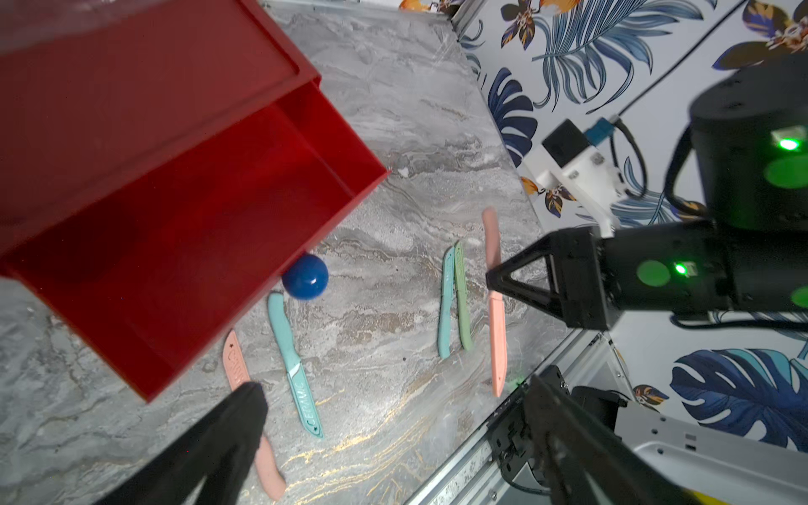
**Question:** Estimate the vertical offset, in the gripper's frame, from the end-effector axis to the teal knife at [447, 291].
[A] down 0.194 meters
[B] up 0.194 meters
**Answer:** [A] down 0.194 meters

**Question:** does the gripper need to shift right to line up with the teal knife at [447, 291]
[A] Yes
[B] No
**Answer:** [A] Yes

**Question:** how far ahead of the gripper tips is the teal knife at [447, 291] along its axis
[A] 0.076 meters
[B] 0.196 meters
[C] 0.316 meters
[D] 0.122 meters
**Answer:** [C] 0.316 meters

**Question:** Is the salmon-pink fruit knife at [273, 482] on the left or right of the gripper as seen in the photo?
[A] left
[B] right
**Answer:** [A] left

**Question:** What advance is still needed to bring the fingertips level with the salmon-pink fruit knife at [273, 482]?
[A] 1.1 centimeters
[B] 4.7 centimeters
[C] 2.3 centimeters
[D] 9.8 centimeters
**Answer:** [D] 9.8 centimeters

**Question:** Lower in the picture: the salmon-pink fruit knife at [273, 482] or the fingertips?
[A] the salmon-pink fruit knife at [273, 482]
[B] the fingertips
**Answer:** [A] the salmon-pink fruit knife at [273, 482]

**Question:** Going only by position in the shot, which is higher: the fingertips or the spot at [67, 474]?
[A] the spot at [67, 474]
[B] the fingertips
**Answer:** [B] the fingertips

